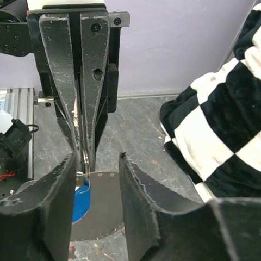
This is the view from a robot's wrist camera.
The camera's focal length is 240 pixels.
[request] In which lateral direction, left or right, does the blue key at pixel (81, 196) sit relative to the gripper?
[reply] left
